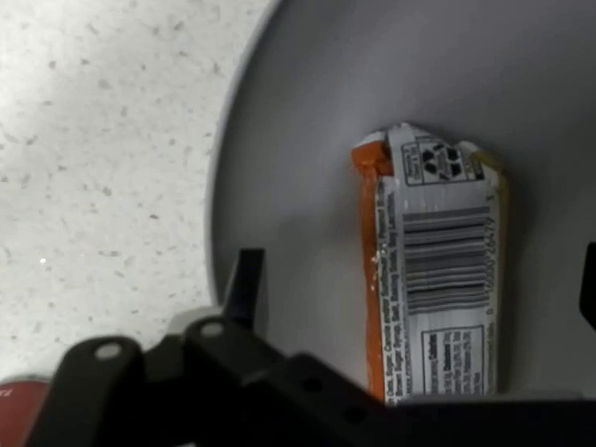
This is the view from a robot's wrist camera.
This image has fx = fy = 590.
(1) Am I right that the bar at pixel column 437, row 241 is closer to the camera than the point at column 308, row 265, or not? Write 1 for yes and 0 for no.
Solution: 1
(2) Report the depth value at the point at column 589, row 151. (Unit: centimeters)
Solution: 18.7
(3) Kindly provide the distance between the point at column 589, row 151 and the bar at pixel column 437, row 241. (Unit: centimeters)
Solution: 6.4
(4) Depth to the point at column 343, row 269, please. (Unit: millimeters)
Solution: 200
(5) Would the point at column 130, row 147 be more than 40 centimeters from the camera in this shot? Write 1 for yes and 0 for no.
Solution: 0
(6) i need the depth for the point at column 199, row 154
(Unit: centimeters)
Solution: 18.7
